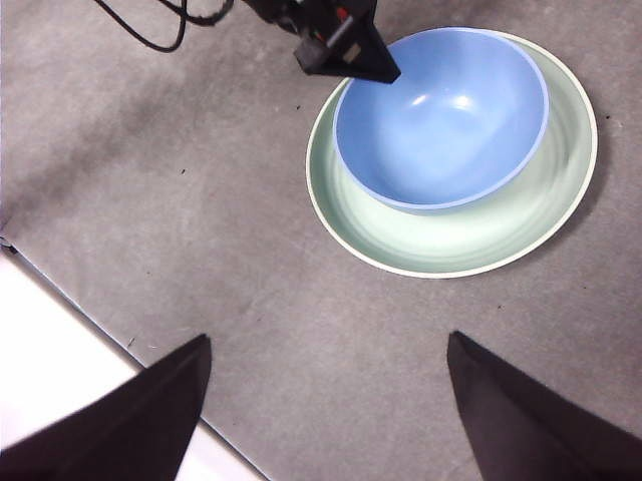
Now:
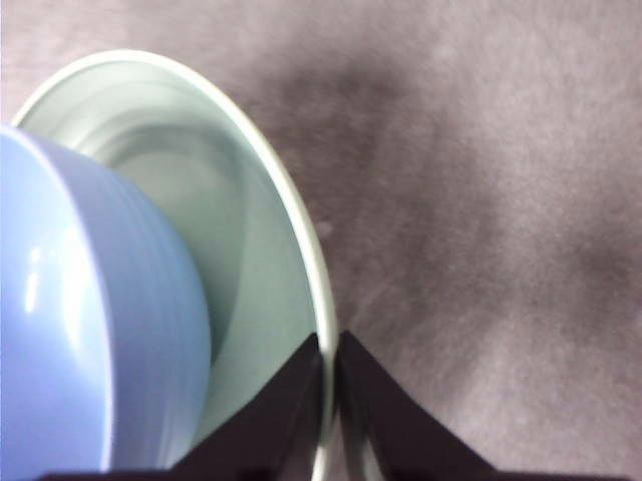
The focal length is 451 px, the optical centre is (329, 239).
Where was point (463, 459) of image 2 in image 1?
on the gripper
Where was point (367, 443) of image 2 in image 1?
on the gripper
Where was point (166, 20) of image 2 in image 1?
out of view
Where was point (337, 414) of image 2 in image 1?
on the gripper
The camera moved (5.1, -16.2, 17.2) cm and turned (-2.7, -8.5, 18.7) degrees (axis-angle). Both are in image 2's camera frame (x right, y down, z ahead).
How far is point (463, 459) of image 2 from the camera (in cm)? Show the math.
Same point in image 1: it moves with the camera, so can't triangulate
Depth by eye ≈ 6.8 cm
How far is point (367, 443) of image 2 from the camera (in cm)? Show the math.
Same point in image 1: it moves with the camera, so can't triangulate
Depth by eye ≈ 8.1 cm
